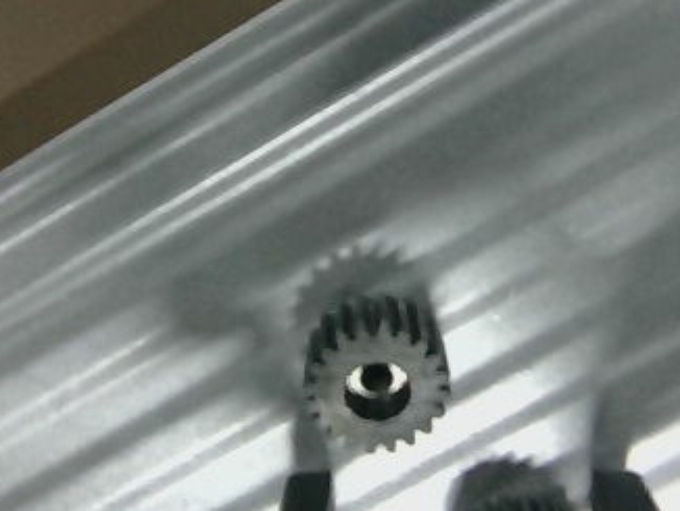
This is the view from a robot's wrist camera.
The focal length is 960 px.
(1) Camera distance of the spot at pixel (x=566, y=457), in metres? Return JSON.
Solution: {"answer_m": 0.15}
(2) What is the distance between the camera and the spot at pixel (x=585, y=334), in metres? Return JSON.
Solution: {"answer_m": 0.15}
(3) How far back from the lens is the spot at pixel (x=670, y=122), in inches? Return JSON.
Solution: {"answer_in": 5}
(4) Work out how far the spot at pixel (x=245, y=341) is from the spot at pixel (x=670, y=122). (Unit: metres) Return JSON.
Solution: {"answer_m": 0.07}
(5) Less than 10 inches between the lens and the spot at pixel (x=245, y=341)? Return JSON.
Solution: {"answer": true}
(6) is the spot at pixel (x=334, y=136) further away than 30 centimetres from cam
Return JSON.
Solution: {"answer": false}
